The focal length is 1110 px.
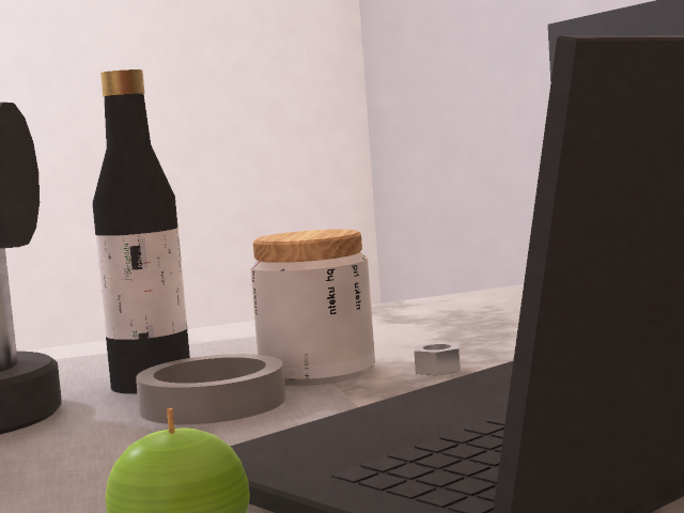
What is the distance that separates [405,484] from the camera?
510 millimetres

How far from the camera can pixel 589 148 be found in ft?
1.249

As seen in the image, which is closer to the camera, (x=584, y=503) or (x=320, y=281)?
(x=584, y=503)

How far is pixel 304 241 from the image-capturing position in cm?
76.9

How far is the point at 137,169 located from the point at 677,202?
0.453m

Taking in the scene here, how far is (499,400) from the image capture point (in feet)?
2.145

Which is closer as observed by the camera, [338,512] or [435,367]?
[338,512]

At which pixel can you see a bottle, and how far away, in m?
[137, 242], 0.783 m

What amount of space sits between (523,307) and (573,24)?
0.800 meters

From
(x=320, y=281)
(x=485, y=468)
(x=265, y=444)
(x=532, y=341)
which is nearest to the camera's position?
(x=532, y=341)

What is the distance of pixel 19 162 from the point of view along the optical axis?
74.4cm

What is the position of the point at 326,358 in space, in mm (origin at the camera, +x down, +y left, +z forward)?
(72, 11, 774)

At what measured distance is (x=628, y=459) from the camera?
459 millimetres

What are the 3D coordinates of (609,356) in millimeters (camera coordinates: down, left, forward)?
(39, -103, 427)

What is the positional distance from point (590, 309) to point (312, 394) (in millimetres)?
370

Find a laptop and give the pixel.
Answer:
(570, 339)

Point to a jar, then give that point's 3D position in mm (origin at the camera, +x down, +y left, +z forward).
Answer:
(313, 305), at (34, 20, 769)

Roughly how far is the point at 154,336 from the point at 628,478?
41.8 centimetres

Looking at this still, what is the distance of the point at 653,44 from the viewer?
39.0cm

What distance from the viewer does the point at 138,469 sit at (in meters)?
0.449
